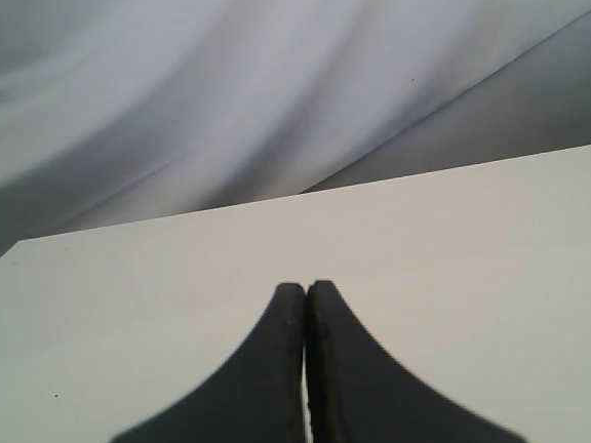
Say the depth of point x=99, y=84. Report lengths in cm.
Roughly 89.1 centimeters
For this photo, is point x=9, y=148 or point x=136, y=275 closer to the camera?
Point x=136, y=275
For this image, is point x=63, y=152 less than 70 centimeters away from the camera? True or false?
False
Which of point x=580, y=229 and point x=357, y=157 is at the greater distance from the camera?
Point x=357, y=157
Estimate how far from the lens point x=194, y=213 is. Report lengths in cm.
Roughly 73.6 centimeters
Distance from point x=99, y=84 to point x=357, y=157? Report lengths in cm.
Roughly 48.9 centimeters
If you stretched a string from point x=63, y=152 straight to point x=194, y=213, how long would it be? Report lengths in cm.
Roughly 36.3 centimeters
